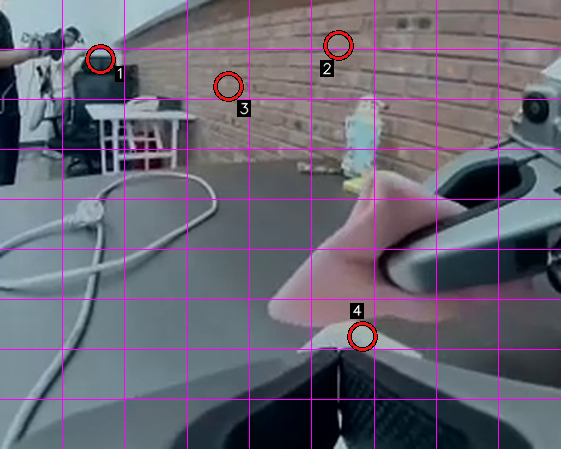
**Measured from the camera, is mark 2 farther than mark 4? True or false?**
true

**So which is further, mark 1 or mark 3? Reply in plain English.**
Of the two, mark 1 and mark 3, the farther is mark 1.

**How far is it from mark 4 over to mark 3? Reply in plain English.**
The real-world distance between mark 4 and mark 3 is approximately 1.56 meters.

